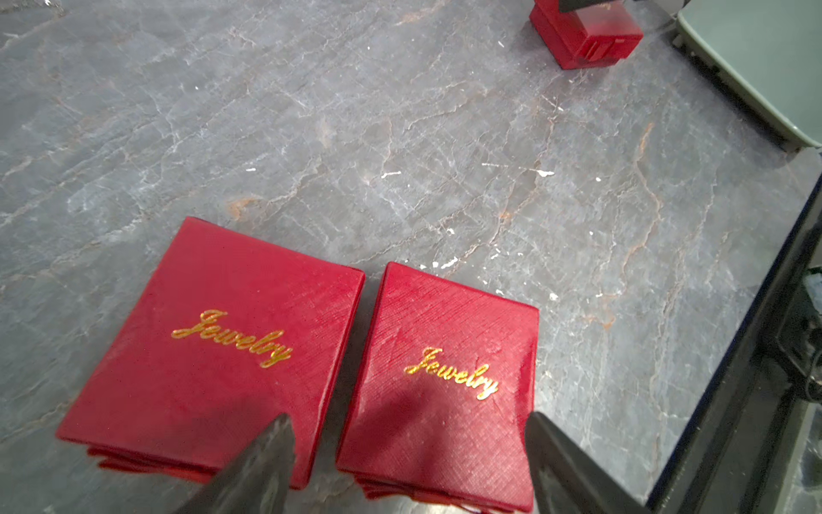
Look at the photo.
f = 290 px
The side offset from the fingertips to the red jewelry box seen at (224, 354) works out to 73 mm to the left.
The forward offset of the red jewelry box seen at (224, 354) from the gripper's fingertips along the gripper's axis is 24 mm.
